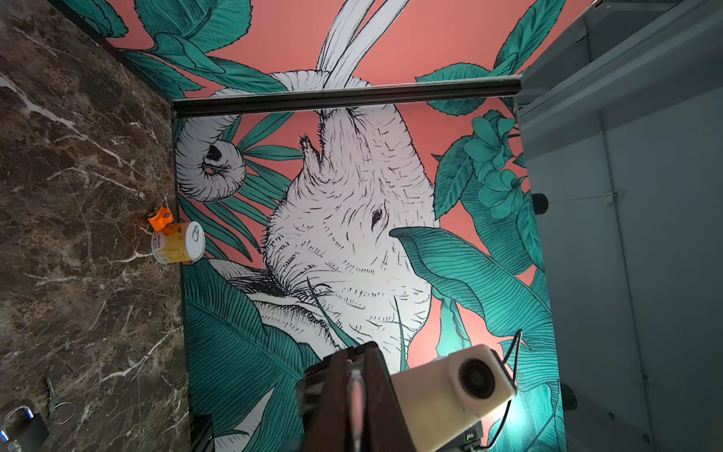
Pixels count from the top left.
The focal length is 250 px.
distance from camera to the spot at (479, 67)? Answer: 681 millimetres from the camera.
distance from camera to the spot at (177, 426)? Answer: 502 millimetres from the camera.
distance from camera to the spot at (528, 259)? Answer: 720 millimetres from the camera.
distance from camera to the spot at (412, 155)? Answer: 724 millimetres from the camera.
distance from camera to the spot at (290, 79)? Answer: 627 millimetres from the camera.
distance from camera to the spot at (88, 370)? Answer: 340 millimetres from the camera.
